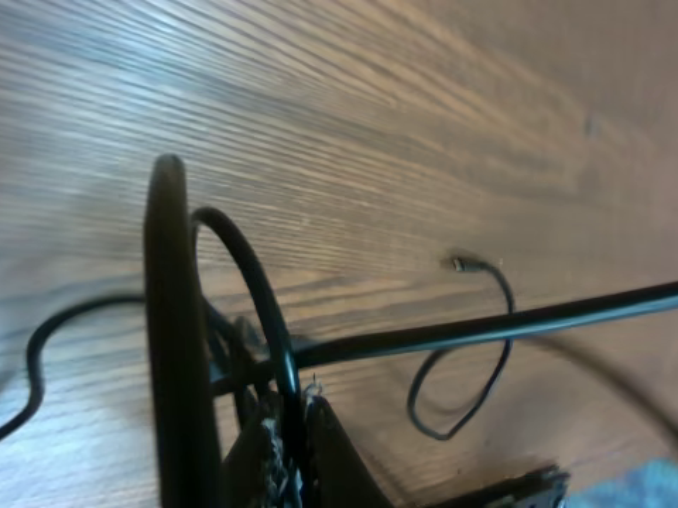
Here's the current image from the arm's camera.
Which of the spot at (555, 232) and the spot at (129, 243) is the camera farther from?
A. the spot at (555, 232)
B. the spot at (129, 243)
A
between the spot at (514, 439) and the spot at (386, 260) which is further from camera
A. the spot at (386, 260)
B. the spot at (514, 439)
B
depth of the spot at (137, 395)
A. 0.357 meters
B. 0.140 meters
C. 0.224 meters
C
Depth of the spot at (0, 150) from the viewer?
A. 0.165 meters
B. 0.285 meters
A
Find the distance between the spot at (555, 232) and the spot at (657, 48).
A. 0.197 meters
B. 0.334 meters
A
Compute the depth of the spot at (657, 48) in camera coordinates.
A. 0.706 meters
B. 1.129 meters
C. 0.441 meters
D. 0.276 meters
C
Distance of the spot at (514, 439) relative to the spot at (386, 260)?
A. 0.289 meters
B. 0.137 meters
A
